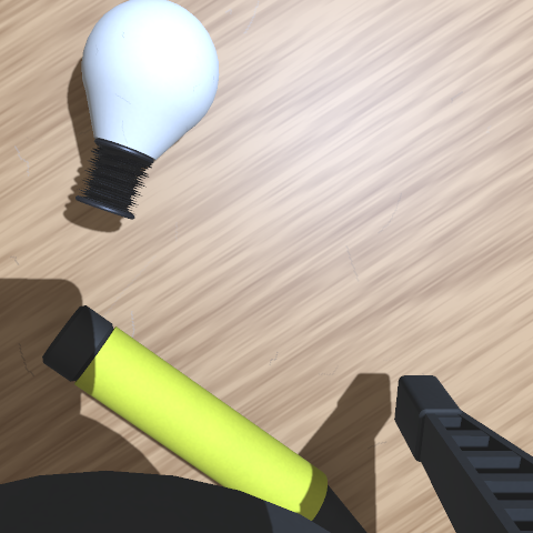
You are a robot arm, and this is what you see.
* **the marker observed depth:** 5.2 inches
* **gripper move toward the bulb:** Left by 0.2 inches, up by 2.7 inches, back by 0.1 inches
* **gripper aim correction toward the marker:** Right by 0.2 inches, down by 0.1 inches
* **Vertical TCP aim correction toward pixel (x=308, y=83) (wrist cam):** Up
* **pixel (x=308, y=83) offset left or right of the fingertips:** Right by 1.3 inches
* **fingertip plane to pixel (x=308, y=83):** 1.2 inches
